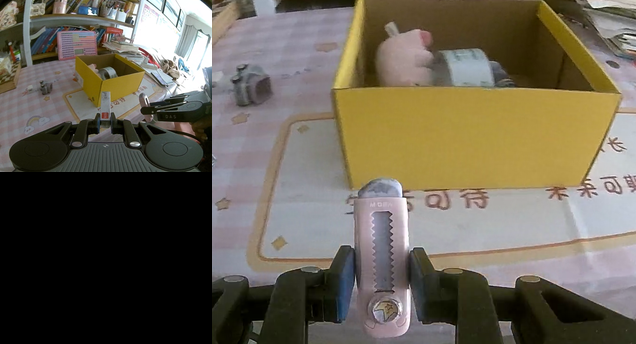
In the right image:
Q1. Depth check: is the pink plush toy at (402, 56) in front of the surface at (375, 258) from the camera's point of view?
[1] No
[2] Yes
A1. 1

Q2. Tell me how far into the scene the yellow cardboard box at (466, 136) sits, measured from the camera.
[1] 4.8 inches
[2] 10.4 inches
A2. 2

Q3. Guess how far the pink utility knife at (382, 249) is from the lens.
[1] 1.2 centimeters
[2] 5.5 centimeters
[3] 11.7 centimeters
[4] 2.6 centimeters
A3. 3

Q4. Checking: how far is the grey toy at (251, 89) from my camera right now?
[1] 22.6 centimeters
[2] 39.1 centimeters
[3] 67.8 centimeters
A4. 2

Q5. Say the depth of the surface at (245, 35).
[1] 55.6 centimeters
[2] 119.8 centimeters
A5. 1

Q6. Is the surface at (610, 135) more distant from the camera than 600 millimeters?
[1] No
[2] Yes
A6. 1

